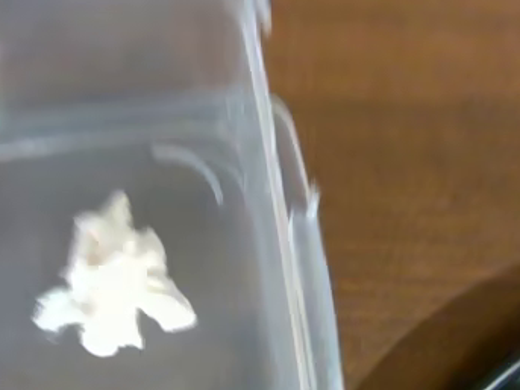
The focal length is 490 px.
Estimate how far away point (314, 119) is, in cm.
23.5
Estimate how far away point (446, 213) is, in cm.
22.8
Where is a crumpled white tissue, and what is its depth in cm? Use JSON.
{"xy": [114, 278], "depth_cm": 21.4}
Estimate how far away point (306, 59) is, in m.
0.240
